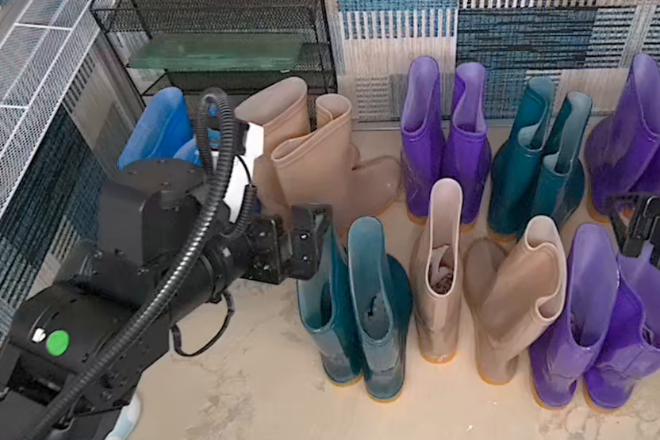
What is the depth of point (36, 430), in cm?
35.0
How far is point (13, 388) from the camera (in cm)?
37.6
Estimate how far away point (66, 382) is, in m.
0.369
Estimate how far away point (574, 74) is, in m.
1.200
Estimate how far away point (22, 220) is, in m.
0.872
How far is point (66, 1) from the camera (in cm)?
94.1
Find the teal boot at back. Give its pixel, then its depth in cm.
(517, 156), 85.0 cm
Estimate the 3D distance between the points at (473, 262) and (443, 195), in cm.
22.8
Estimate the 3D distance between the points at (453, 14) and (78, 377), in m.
0.875
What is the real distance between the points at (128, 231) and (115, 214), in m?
0.015
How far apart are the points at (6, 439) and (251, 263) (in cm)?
20.9
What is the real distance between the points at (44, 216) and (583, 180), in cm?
90.5
